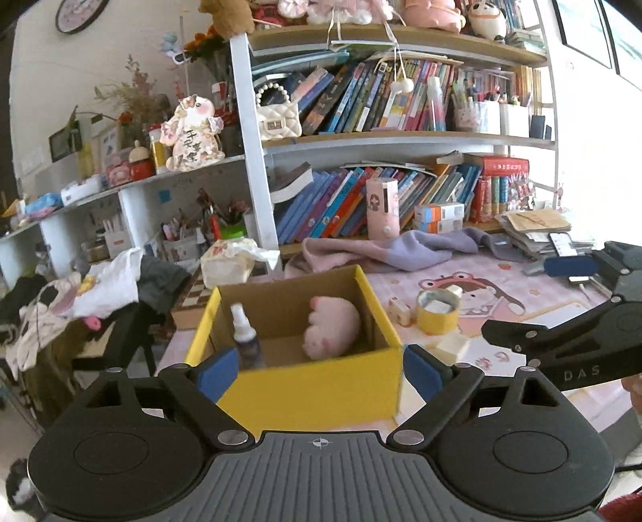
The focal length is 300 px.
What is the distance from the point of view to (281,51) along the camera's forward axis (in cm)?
61.7

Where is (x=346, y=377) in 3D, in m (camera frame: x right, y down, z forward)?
(0.024, 0.102, 0.293)

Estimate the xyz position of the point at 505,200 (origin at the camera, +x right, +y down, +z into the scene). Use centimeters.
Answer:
(60.8, -25.5, 83.5)

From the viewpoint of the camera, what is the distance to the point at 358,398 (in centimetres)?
31.1

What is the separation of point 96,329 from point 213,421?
26.92 inches

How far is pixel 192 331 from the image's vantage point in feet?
1.817

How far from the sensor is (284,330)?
1.662 feet

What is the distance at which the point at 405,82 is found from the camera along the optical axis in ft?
1.903

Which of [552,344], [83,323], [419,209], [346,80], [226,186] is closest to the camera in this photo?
[552,344]

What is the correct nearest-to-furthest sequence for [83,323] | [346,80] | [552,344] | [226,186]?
[552,344] < [83,323] < [346,80] < [226,186]

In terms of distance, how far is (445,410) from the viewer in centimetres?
6.8

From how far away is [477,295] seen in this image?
0.565 meters

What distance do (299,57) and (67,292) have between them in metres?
0.827

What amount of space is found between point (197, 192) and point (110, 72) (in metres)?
0.583

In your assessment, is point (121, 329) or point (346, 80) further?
point (346, 80)

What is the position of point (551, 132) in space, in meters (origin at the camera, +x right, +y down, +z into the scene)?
(0.733, -0.464, 0.664)

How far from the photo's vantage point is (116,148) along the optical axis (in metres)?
0.745

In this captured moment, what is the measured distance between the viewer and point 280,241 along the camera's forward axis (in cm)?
81.9

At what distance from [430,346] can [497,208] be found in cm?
68.1

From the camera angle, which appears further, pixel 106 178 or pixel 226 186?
pixel 226 186

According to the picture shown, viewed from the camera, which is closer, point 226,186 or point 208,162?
point 208,162

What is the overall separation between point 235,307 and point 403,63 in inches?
29.48

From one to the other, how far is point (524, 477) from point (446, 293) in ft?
1.678
